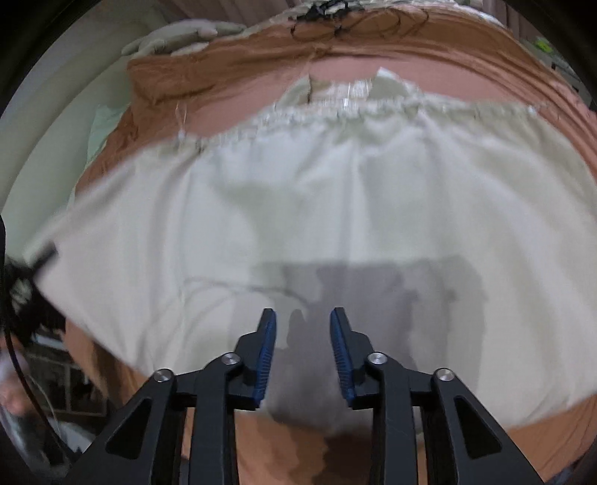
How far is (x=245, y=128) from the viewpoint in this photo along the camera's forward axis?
31.3 centimetres

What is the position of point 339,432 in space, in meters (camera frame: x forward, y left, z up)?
(0.125, -0.027, -0.125)

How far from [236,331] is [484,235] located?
216 millimetres

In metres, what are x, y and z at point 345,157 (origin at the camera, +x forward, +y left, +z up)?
(0.223, -0.047, 0.103)

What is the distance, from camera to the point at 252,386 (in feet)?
0.235

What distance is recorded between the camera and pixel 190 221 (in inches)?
10.00

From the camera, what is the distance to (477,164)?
164 mm

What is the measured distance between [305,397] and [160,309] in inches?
7.05

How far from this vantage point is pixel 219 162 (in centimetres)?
29.1

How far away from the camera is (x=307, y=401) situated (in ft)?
0.460

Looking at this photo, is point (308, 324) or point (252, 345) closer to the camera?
point (252, 345)

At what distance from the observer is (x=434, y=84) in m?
0.241

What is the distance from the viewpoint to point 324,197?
0.209 m

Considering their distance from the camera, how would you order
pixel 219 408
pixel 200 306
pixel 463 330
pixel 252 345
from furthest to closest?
pixel 200 306
pixel 463 330
pixel 252 345
pixel 219 408

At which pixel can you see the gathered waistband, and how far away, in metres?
(336, 112), 0.264 metres

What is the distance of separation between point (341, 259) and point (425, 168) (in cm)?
12.3

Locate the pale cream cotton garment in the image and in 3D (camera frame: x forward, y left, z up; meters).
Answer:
[299,209], at (0.212, 0.002, 0.043)

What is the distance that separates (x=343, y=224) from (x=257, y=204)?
93 mm

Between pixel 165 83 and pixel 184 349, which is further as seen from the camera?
pixel 165 83
